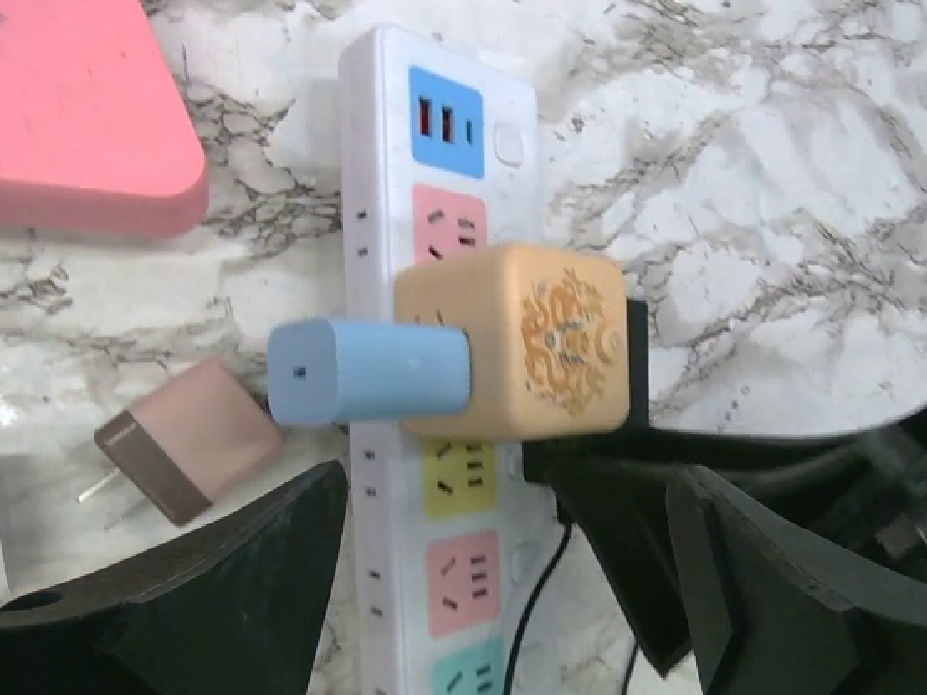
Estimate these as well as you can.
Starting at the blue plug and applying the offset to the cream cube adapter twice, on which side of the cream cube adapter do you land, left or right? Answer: Right
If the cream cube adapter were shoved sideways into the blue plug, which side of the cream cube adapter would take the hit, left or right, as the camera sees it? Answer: Left
